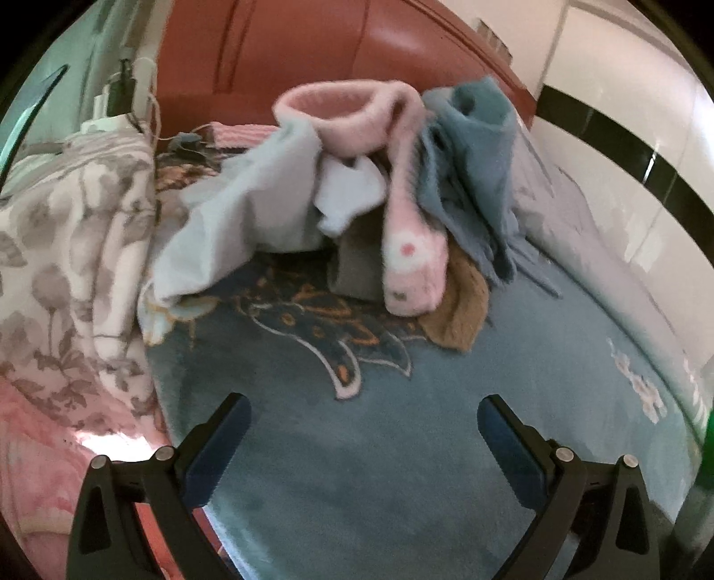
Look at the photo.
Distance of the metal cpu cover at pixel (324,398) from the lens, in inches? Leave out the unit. Not in frame
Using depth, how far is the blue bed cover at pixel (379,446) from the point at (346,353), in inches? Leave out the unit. 2.4
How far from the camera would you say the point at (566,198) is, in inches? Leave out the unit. 28.1
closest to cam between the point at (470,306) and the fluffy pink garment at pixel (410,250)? fluffy pink garment at pixel (410,250)
